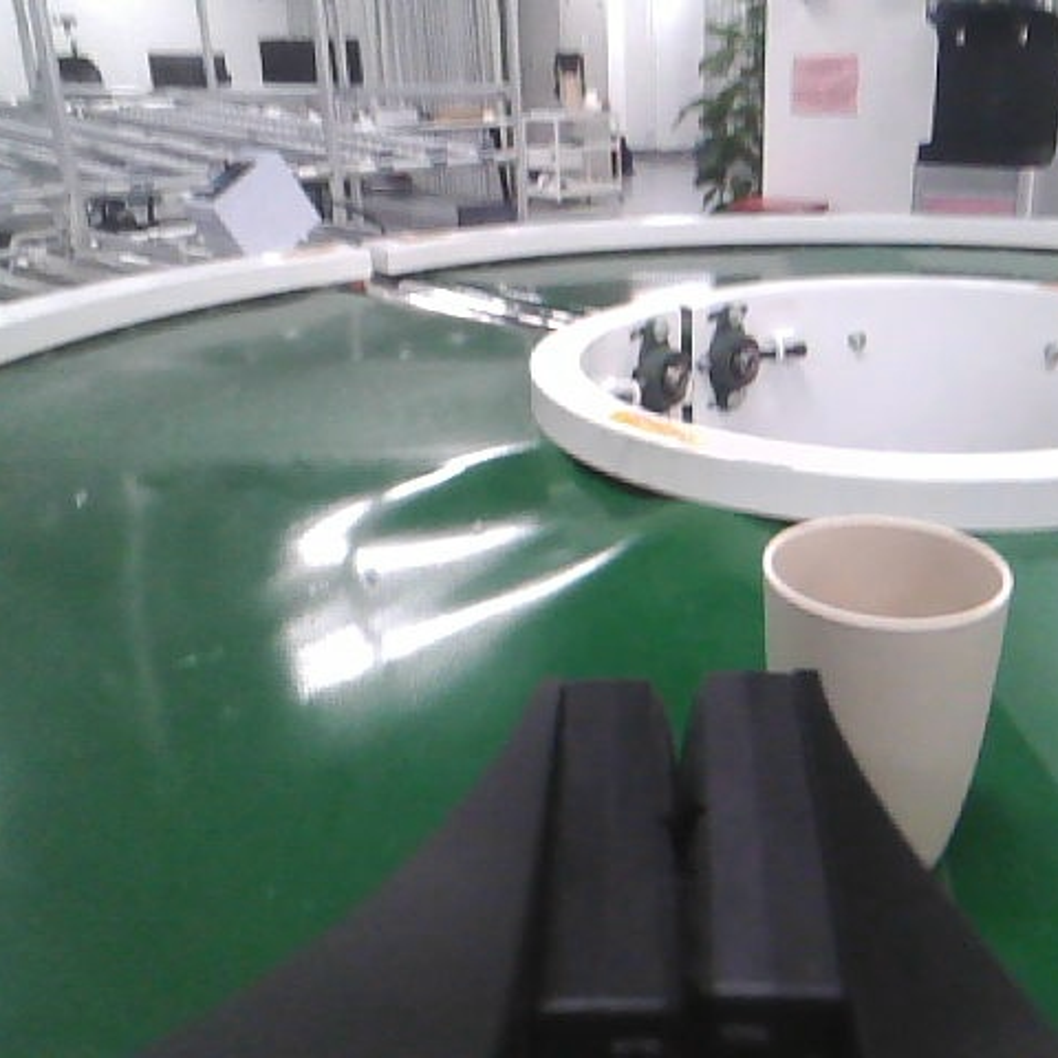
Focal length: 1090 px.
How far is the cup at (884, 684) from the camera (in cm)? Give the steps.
Physical span ≈ 6.9 cm
Endpoints: (769, 661), (989, 705)
Span in the image = √((989 − 769)² + (705 − 661)²) = 224 px
Distance = focal length × physical span / span in the image = 1090 × 6.9 / 224 = 33.6 cm
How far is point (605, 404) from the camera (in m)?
0.720
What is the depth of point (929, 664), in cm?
31.3
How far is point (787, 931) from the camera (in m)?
0.082
